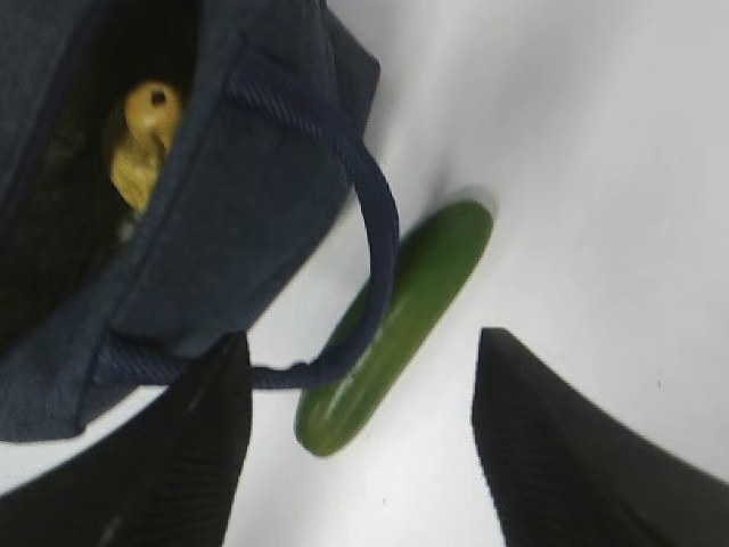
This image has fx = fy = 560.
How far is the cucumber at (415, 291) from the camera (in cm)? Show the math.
True size ≈ 17.1 cm
Edge pixels: (310, 451), (475, 201)
Apparent size = sqrt((475 - 310)^2 + (451 - 201)^2) = 300 px
Depth = focal length * true size / apparent size = 560 * 17.1 / 300 = 31.9 cm
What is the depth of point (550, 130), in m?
0.342
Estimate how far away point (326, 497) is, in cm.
35.5
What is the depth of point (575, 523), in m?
0.071
